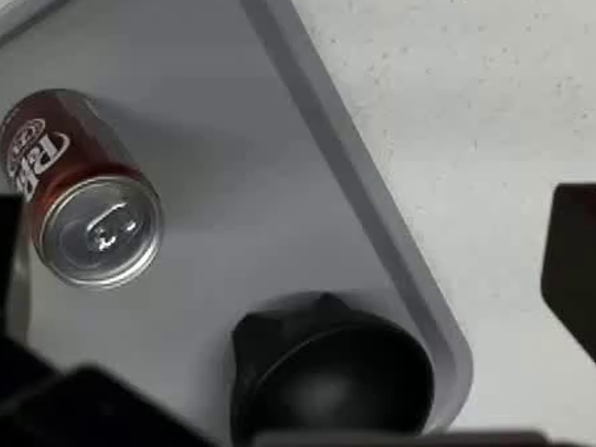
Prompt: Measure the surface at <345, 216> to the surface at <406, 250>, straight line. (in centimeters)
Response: about 4.3 centimeters

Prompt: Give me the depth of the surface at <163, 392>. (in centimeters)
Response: about 58.9 centimeters

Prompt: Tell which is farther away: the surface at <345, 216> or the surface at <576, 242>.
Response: the surface at <345, 216>

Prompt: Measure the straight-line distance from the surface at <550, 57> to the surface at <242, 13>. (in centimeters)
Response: about 20.2 centimeters

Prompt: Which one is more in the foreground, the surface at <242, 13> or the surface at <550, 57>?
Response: the surface at <242, 13>

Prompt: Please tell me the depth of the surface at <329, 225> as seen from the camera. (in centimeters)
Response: about 58.6 centimeters

